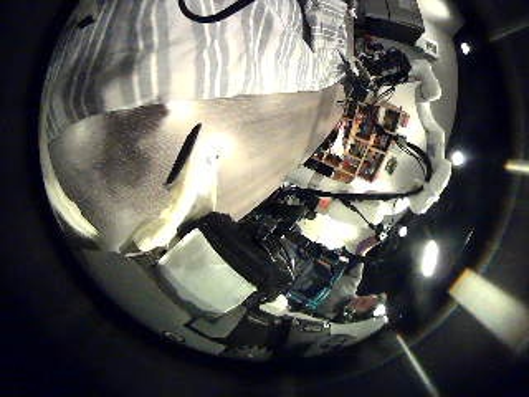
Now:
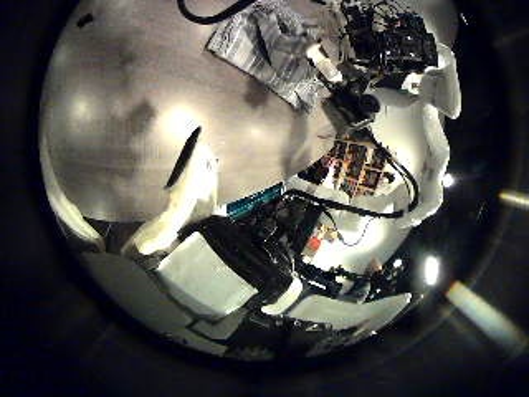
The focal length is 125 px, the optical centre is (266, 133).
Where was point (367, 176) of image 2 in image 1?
[379, 137]
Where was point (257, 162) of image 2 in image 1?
[228, 201]
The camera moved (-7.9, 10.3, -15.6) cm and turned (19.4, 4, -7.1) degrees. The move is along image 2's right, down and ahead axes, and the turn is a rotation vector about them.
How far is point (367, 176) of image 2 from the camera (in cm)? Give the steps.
Same point in image 1: (379, 137)
Lens distortion: too large to triangulate
Estimated depth ~ 187.0 cm
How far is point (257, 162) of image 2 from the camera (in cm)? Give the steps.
Same point in image 1: (228, 201)
Lens distortion: too large to triangulate
Estimated depth ~ 30.6 cm
